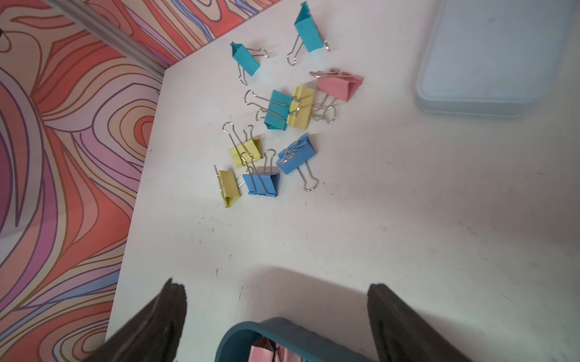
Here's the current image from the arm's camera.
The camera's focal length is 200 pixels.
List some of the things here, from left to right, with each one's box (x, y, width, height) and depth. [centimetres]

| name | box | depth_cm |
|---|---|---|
| yellow binder clip | [214, 165, 27, 43] | 32.7 |
| dark teal container | [215, 317, 156, 45] | 22.9 |
| yellow binder clip | [222, 122, 40, 46] | 32.2 |
| blue binder clip | [230, 42, 39, 44] | 35.5 |
| blue binder clip | [241, 149, 39, 48] | 29.4 |
| blue binder clip | [244, 90, 56, 40] | 31.6 |
| blue binder clip | [276, 134, 43, 58] | 27.4 |
| blue binder clip | [287, 2, 43, 64] | 29.1 |
| yellow binder clip | [287, 86, 49, 43] | 28.2 |
| pink binder clip | [310, 68, 53, 55] | 25.9 |

